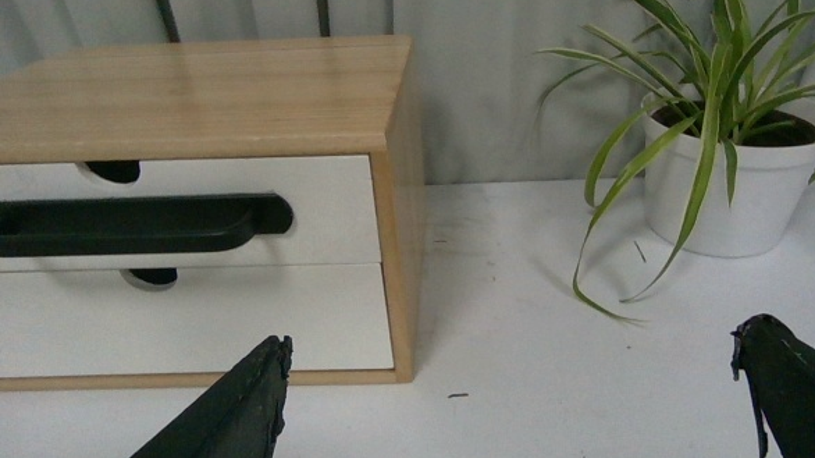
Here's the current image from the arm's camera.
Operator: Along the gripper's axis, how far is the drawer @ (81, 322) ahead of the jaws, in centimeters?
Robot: Looks like 23.5cm.
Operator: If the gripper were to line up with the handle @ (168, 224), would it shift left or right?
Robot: Left, as far as I can tell.
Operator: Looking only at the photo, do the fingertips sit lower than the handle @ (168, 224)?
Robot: Yes.
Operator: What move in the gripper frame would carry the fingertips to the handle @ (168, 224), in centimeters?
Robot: Go 17.8cm left, 10.5cm down and 21.2cm forward.
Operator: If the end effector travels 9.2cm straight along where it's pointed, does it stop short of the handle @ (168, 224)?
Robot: yes
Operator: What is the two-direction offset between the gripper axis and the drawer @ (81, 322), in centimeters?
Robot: The gripper should go 27.9cm left and 20.3cm down.
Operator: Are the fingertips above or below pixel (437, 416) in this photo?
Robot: The fingertips appear above pixel (437, 416) in the photo.
